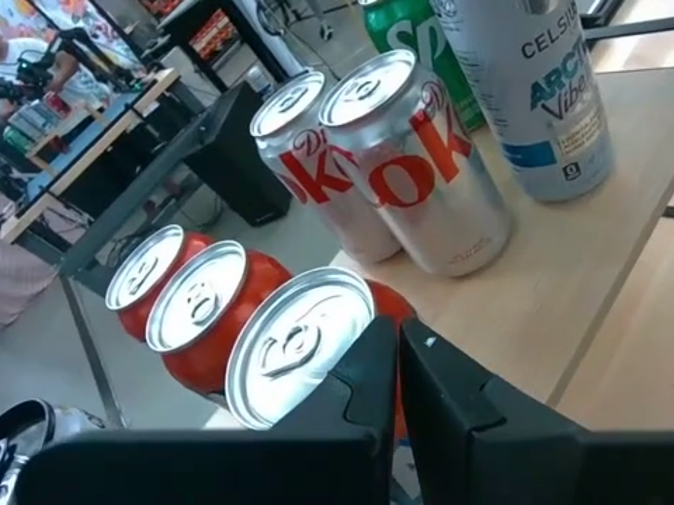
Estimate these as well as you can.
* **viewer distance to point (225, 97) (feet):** 8
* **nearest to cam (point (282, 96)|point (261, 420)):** point (261, 420)
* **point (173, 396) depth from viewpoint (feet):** 7
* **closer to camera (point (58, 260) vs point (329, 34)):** point (58, 260)
